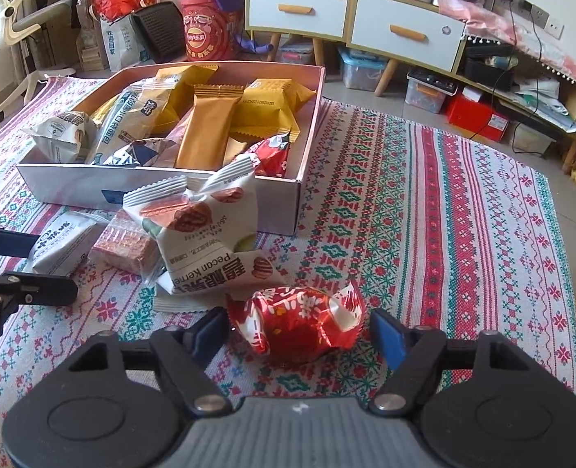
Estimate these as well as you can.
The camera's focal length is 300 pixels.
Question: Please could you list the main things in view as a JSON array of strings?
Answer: ["black gripper", "red wrapped item", "box of wrapped snacks", "patterned tablecloth", "white drawers", "plastic storage containers", "red box"]

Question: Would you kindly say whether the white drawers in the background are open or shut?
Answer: They are shut.

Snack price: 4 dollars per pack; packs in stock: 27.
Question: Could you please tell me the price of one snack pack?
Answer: 4 dollars

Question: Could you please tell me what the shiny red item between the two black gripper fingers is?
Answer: It appears to be a small wrapped sweet or snack in a shiny red wrapper.

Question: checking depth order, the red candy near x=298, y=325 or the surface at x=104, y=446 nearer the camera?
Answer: The surface at x=104, y=446 is in front.

